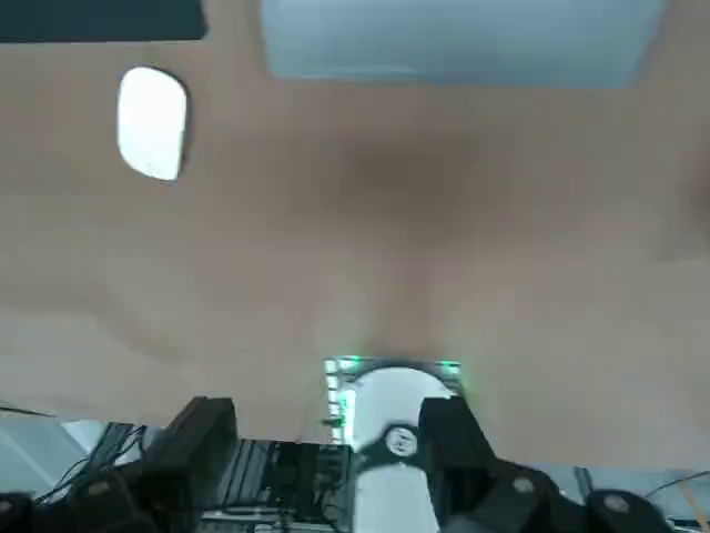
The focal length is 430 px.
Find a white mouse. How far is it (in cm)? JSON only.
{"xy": [151, 97], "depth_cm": 38.8}
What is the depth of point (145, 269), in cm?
53.8
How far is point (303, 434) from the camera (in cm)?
77.2
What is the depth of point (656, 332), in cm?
54.7
